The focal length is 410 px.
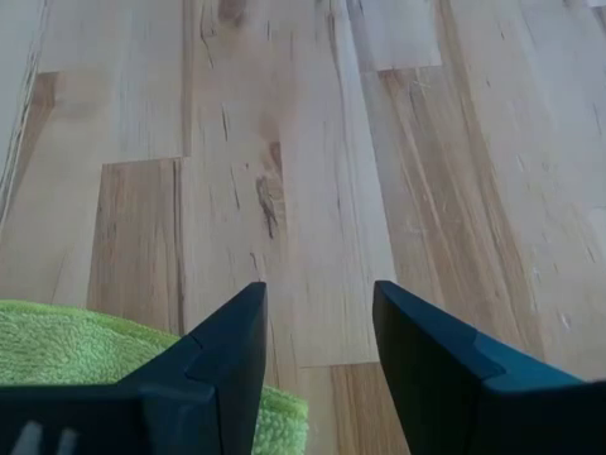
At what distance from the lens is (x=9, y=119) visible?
0.681ft

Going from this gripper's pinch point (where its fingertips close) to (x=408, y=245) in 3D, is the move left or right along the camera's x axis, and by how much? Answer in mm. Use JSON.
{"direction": "right", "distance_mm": 40}

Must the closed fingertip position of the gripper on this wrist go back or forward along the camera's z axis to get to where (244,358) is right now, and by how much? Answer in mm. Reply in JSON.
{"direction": "back", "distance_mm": 38}

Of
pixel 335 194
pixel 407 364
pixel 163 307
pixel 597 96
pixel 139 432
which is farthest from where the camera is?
pixel 597 96

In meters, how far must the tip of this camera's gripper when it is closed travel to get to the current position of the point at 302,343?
0.061

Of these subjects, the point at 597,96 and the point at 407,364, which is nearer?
the point at 407,364

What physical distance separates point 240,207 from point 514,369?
0.464 ft

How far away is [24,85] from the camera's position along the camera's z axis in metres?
0.216

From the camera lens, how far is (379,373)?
6.28 inches

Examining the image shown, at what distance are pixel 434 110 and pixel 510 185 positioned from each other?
51mm

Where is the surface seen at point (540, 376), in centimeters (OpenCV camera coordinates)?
(3.5, 2.2, 6.2)

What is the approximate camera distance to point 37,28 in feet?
0.765

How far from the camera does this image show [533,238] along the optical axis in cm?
18.1

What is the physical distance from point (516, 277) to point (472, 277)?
0.060 ft

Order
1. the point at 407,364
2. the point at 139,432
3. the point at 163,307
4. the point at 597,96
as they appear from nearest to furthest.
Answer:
the point at 139,432, the point at 407,364, the point at 163,307, the point at 597,96

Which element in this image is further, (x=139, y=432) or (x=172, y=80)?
(x=172, y=80)

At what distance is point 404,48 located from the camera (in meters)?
0.224

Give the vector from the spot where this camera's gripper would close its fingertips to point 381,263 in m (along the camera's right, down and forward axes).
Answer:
(0.028, -0.004, 0.067)

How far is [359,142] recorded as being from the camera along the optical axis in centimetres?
20.1

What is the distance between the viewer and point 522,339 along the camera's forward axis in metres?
0.164

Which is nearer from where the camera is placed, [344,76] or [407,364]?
[407,364]

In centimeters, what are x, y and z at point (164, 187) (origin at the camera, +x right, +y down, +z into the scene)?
(-6.6, -1.9, 19.1)

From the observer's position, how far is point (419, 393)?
79 mm

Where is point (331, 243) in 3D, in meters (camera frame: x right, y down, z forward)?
(0.012, 0.007, 0.180)

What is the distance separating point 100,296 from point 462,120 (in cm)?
18.8

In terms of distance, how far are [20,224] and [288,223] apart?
0.126 metres

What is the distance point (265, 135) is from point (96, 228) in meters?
0.091
